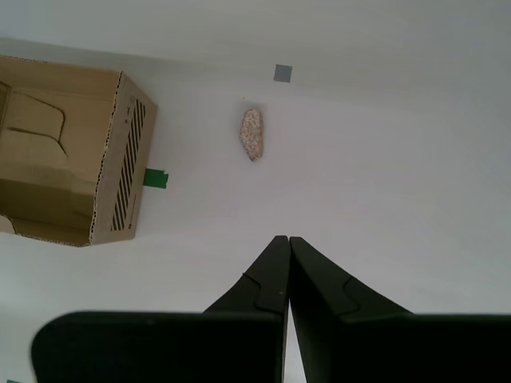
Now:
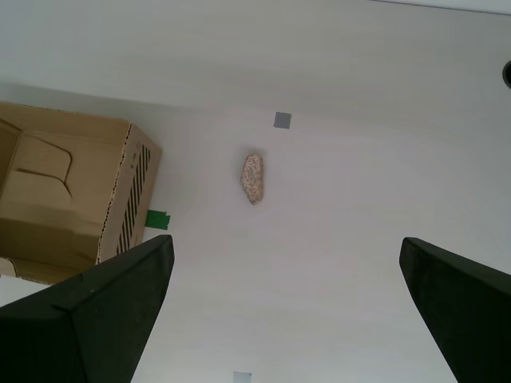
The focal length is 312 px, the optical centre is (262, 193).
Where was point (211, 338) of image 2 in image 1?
[213, 294]
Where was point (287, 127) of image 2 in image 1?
[288, 81]
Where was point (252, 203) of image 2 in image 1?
[252, 159]
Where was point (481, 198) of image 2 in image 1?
[487, 153]
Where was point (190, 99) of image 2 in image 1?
[185, 51]
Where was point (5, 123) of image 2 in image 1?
out of view
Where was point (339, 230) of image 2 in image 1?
[341, 186]
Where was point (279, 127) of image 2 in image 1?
[279, 80]
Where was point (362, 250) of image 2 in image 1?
[364, 207]
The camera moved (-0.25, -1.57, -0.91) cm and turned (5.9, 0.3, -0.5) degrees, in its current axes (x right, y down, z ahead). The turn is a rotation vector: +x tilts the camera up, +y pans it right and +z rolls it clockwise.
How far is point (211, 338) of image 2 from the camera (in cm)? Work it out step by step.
Match in image 1: (213, 294)
Lens distortion: small
Without the rotation = (213, 294) rotated by (-5.9, -0.3, 0.5) degrees = (208, 330)
Shift in y = 330 - 338 = -8 px, too small to triangulate
Depth by eye ≈ 41.5 cm
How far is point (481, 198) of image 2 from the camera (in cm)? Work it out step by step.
Match in image 1: (487, 153)
Lens distortion: small
Without the rotation = (487, 153) rotated by (-5.9, -0.3, 0.5) degrees = (483, 187)
Shift in y = 187 - 198 = -11 px
Pixels from centre = 187 - 193 = -6 px
Depth = (focal length * move down - pixels from centre * move ahead) / shift = (312 * (-1.57) - (-6) * (-0.91)) / (-11) = (-489.84 - 5.46) / (-11) = -495.3 / (-11) = 45.0 cm
